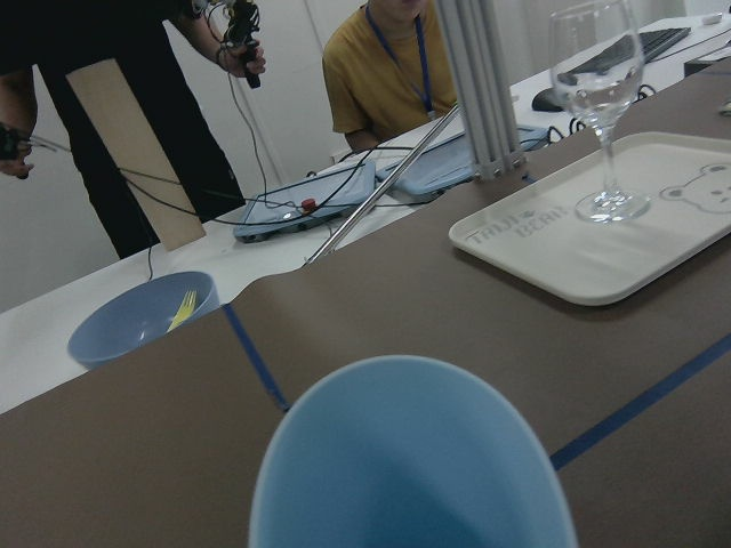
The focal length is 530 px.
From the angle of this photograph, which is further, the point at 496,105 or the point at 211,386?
the point at 496,105

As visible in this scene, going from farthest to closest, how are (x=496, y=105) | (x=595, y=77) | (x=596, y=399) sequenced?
(x=496, y=105)
(x=595, y=77)
(x=596, y=399)

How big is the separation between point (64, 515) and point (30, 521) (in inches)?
1.24

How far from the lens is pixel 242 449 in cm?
39.9

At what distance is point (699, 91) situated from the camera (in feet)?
2.457

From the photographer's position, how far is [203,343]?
552 mm

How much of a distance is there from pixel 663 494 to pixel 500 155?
48.5 centimetres

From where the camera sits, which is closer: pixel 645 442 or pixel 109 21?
pixel 645 442

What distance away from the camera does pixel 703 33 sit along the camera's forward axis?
1324mm

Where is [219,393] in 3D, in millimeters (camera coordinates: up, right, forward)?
(-103, -129, 469)

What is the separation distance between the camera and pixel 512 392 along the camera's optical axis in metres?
0.370

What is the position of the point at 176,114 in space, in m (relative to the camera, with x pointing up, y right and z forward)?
(0.427, -0.497, 1.394)

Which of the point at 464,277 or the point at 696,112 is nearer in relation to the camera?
the point at 464,277

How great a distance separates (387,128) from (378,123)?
3.2 centimetres

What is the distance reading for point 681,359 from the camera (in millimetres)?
350

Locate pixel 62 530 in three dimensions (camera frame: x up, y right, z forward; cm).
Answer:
(-18.3, -21.9, 38.1)

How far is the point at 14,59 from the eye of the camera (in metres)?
0.939

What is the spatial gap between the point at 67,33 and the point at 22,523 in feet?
2.899

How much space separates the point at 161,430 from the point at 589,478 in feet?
1.095

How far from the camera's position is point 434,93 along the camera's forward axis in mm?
1606

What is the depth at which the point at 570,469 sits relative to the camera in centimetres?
30.5

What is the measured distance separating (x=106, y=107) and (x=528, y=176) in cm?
81.2

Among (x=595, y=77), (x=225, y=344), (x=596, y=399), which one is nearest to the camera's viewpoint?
(x=596, y=399)
